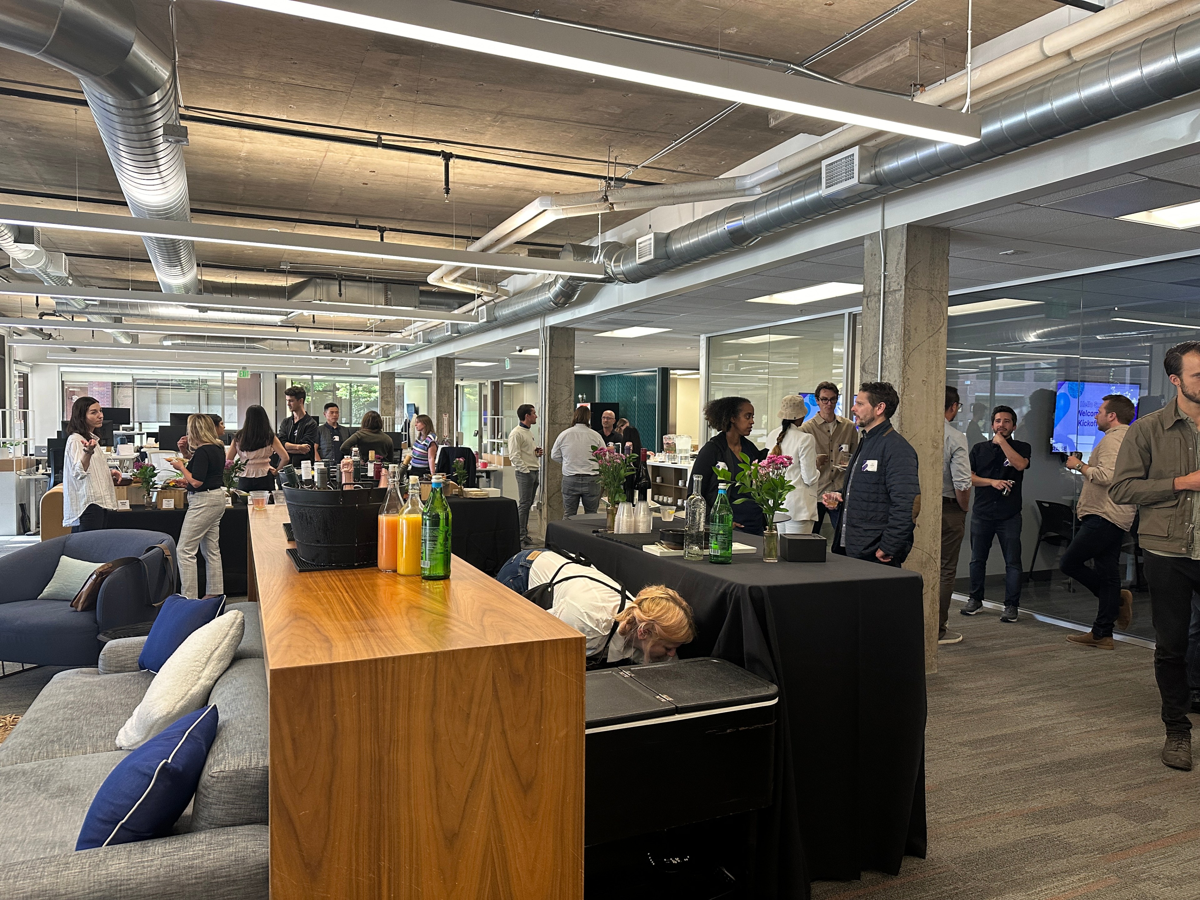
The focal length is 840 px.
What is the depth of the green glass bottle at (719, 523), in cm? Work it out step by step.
Opposite edges: (720, 482), (720, 563)
True span ~ 28.6 cm
Apparent span = 563 - 482 = 81 px
Distance from the camera = focal length * true span / apparent span = 840 * 28.6 / 81 = 296.6 cm
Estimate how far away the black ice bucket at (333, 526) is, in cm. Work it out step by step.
Opposite edges: (282, 491), (385, 491)
True span ~ 26.3 cm
Apparent span = 385 - 282 = 103 px
Distance from the camera = focal length * true span / apparent span = 840 * 26.3 / 103 = 214.5 cm
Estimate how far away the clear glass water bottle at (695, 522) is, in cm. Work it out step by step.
Opposite edges: (696, 474), (694, 560)
True span ~ 31.4 cm
Apparent span = sqrt((696 - 694)**2 + (560 - 474)**2) = 86 px
Distance from the camera = focal length * true span / apparent span = 840 * 31.4 / 86 = 306.7 cm
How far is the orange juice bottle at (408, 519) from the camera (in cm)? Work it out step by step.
Opposite edges: (412, 475), (409, 575)
True span ~ 25.1 cm
Apparent span = sqrt((412 - 409)**2 + (575 - 475)**2) = 100 px
Distance from the camera = focal length * true span / apparent span = 840 * 25.1 / 100 = 210.8 cm
